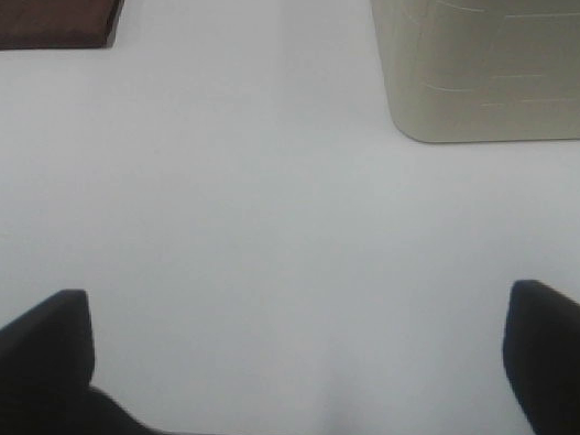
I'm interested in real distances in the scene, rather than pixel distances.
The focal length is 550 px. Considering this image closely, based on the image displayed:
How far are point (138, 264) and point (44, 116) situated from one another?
0.167m

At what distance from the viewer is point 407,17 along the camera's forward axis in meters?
0.333

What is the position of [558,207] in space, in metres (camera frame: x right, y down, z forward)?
(0.192, -0.007, 0.395)

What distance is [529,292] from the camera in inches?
4.37

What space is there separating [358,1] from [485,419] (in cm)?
37.5

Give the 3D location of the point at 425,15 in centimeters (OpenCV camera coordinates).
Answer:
(7.9, -11.7, 31.4)

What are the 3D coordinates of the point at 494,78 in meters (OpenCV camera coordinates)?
(0.130, -0.088, 0.346)

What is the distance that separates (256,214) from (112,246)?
0.103 m

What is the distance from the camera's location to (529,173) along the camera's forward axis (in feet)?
1.347

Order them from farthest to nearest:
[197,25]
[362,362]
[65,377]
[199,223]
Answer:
[197,25] > [199,223] > [362,362] > [65,377]

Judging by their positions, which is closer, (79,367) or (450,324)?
(79,367)

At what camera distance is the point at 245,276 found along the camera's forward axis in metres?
0.376

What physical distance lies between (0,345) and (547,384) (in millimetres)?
97

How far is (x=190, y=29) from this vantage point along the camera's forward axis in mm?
502

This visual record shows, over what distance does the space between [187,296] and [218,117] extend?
0.510 feet

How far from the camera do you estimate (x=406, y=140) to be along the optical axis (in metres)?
0.430

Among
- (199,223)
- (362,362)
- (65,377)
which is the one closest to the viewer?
(65,377)

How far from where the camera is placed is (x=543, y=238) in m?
0.384

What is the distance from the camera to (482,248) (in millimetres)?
381

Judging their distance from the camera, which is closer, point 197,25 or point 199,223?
point 199,223

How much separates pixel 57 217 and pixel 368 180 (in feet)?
0.751

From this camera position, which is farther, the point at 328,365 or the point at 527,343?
the point at 328,365

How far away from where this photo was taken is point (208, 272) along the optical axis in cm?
37.8
